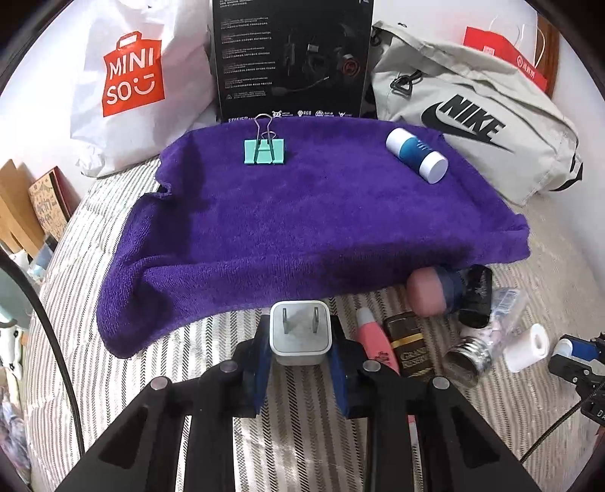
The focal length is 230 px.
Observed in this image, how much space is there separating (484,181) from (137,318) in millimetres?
337

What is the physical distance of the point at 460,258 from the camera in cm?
14.1

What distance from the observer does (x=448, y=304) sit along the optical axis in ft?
0.421

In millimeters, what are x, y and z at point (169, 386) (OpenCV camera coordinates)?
(-44, 42, 62)

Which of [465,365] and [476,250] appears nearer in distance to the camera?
[465,365]

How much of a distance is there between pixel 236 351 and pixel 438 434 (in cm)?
8.0

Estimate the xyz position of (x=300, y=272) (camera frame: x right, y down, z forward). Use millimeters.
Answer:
(0, 5, 121)

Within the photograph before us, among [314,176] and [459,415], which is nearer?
[459,415]

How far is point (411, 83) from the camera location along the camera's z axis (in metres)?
0.235

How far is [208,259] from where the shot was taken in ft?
0.515

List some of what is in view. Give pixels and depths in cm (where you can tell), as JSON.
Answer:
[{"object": "white plug adapter", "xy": [301, 335], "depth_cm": 9.6}, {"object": "blue-and-white tube", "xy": [416, 155], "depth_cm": 21.3}, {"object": "teal binder clip", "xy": [264, 150], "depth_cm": 21.8}, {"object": "Miniso bag", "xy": [132, 76]}, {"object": "black box", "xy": [291, 57]}, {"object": "purple towel", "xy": [303, 212], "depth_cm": 18.5}]

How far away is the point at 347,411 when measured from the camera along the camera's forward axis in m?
0.062

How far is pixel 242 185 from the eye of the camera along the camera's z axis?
0.205 m

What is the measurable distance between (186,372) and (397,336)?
12.8 cm

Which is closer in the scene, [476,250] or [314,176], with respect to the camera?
[476,250]

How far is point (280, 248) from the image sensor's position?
0.164 m

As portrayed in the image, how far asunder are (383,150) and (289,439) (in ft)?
0.996

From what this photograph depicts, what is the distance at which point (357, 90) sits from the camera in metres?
0.266
